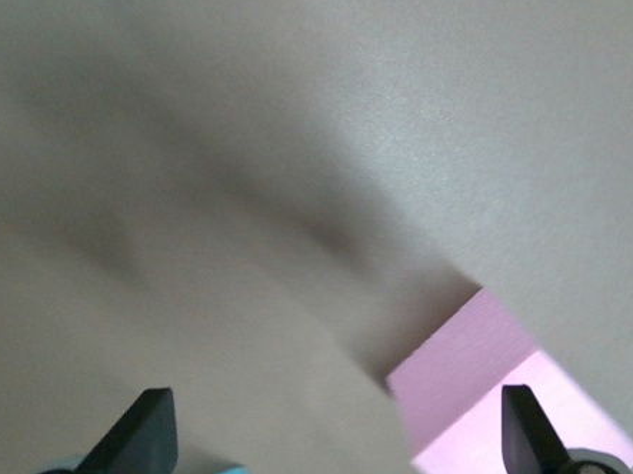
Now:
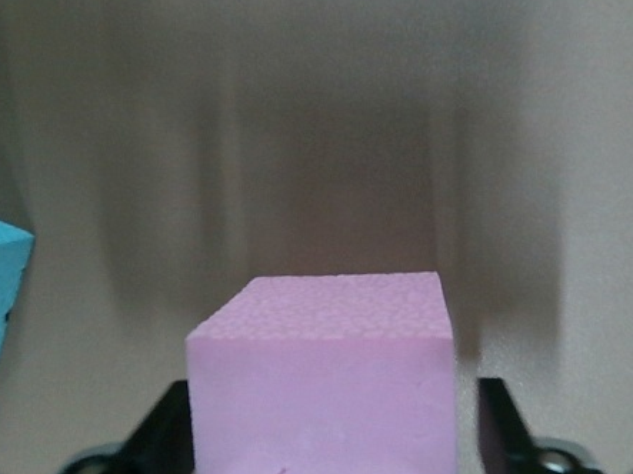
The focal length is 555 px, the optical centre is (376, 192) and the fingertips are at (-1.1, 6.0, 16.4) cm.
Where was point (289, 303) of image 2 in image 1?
[432, 387]
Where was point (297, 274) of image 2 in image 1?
[408, 354]
